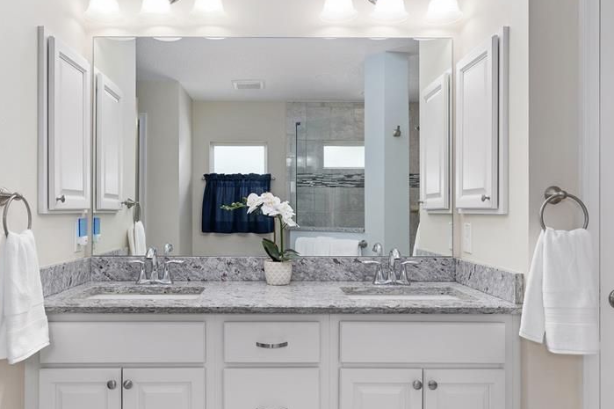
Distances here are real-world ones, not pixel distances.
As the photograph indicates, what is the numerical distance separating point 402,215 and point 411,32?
0.85m

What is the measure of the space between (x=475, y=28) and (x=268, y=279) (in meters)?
1.39

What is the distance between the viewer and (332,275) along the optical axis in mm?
2395

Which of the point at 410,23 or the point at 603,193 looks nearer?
the point at 603,193

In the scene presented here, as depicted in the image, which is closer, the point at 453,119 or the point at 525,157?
the point at 525,157

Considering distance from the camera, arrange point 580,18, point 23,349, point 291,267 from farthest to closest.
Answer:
point 291,267 → point 580,18 → point 23,349

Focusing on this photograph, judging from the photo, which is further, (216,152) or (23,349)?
(216,152)

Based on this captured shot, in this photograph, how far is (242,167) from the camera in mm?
2421

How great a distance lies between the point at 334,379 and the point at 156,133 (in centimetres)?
138

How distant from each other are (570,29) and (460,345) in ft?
3.70

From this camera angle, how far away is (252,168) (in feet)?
7.95

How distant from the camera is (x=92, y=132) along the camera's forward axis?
2.28 meters

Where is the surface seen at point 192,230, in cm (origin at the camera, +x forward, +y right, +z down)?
(238, -54, 12)

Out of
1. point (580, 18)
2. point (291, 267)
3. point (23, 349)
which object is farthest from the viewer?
point (291, 267)

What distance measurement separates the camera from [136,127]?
2.38 meters

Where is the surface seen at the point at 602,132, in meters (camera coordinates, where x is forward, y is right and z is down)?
(1.79, 0.98, -0.24)

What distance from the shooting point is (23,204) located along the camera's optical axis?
1746mm

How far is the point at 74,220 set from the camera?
2.15m

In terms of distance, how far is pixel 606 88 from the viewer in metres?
1.79

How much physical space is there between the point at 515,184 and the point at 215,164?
1.30 meters

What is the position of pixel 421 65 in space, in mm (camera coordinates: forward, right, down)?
(2448, 527, -645)

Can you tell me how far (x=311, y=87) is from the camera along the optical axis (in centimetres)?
245

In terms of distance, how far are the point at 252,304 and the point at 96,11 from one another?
4.89 ft
